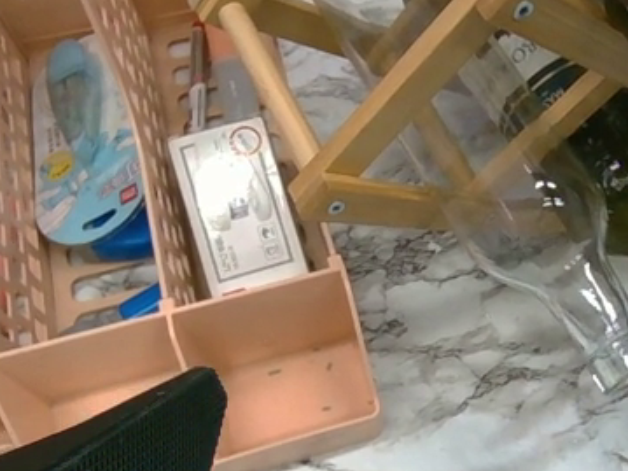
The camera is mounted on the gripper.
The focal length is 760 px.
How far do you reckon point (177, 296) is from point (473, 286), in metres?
0.169 m
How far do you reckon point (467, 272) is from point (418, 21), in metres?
0.157 m
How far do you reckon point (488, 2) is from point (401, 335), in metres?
0.234 m
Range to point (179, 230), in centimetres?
45.5 cm
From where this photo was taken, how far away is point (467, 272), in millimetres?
455 mm
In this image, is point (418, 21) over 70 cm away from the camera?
no
